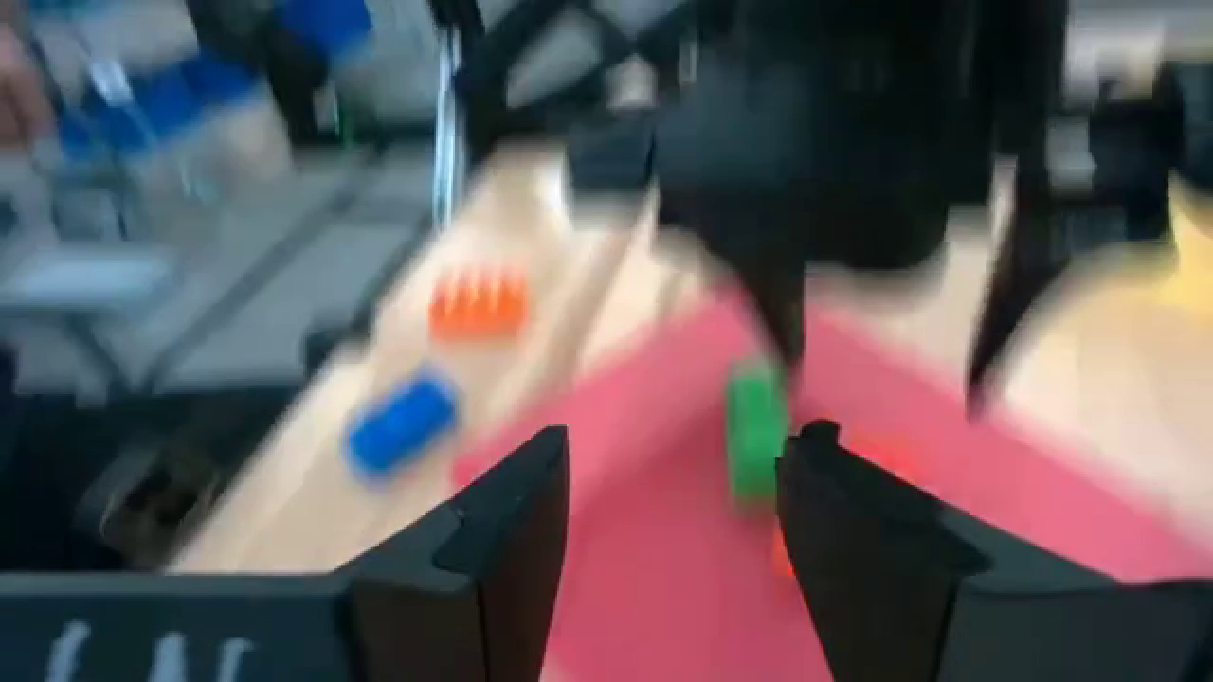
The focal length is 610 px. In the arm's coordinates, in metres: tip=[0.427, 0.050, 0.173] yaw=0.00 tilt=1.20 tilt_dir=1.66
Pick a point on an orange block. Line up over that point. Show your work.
Orange block: pixel (478, 304)
Where the gripper would land: below the image
Gap right in the image ~ -0.139 m
Gap up in the image ~ 0.266 m
Image right, in the arm's axes = (cos(yaw), sin(yaw)) = (cos(0.00), sin(0.00)) = (1.000, 0.000)
Image up, in the arm's axes = (-sin(yaw), cos(yaw)) = (0.000, 1.000)
Move = gap right * image right + gap up * image up = -0.139 * (1.000, 0.000) + 0.266 * (0.000, 1.000) = (-0.139, 0.266) m
New position = tip + move = (0.427, 0.050) + (-0.139, 0.266) = (0.288, 0.316) m
Length of the move = sqrt((-0.139)**2 + 0.266**2) = 0.300 m
Lined up before moving (within 0.02 m)? 0.300 >= 0.02, so no
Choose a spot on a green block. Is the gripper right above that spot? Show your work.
Green block: pixel (760, 423)
Where the gripper would land: below the image
Gap right in the image ~ 0.030 m
Gap up in the image ~ 0.115 m
Image right, in the arm's axes = (cos(yaw), sin(yaw)) = (cos(0.00), sin(0.00)) = (1.000, 0.000)
Image up, in the arm's axes = (-sin(yaw), cos(yaw)) = (0.000, 1.000)
Move = gap right * image right + gap up * image up = 0.030 * (1.000, 0.000) + 0.115 * (0.000, 1.000) = (0.030, 0.115) m
New position = tip + move = (0.427, 0.050) + (0.030, 0.115) = (0.457, 0.165) m
Length of the move = sqrt(0.030**2 + 0.115**2) = 0.119 m
Lined up (within 0.02 m)? 0.119 >= 0.02, so no
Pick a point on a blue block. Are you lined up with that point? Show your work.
Blue block: pixel (414, 415)
Where the gripper would land: below the image
Gap right in the image ~ -0.161 m
Gap up in the image ~ 0.166 m
Image right, in the arm's axes = (cos(yaw), sin(yaw)) = (cos(0.00), sin(0.00)) = (1.000, 0.000)
Image up, in the arm's axes = (-sin(yaw), cos(yaw)) = (0.000, 1.000)
Move = gap right * image right + gap up * image up = -0.161 * (1.000, 0.000) + 0.166 * (0.000, 1.000) = (-0.161, 0.166) m
New position = tip + move = (0.427, 0.050) + (-0.161, 0.166) = (0.266, 0.216) m
Length of the move = sqrt((-0.161)**2 + 0.166**2) = 0.231 m
Lined up (within 0.02 m)? 0.231 >= 0.02, so no
